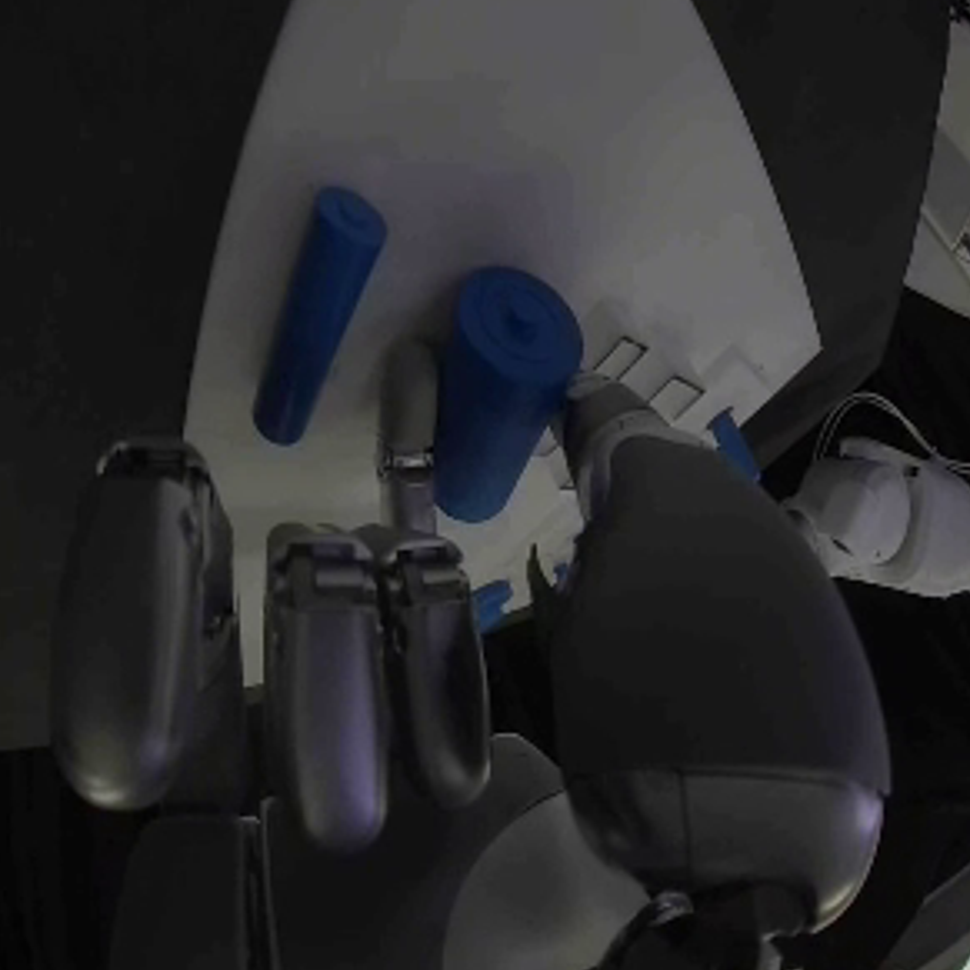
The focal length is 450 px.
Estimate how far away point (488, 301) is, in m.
0.10
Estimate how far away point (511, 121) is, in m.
0.08
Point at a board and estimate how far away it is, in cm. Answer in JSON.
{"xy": [535, 51], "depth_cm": 7.1}
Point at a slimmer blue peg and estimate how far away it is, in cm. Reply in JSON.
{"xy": [315, 305], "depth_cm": 7.7}
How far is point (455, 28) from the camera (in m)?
0.06
